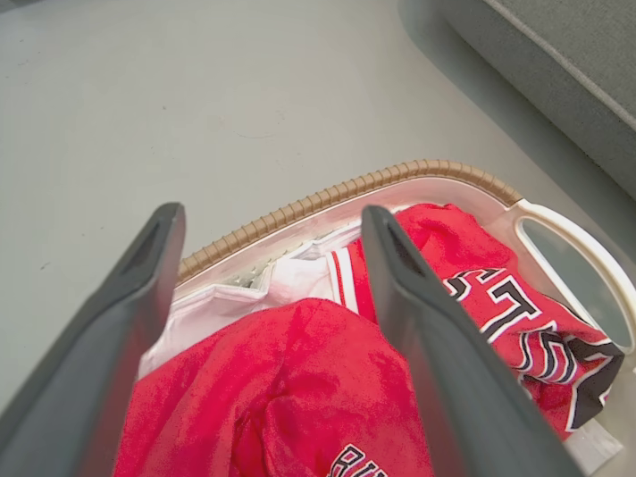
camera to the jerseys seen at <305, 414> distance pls 24.6 cm
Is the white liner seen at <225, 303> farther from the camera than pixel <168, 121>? no
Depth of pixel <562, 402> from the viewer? 28.4 cm
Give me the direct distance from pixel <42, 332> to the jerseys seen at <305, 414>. 24.5 cm
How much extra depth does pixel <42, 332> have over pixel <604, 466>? 6.1 cm
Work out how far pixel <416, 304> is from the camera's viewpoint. 8.3 cm
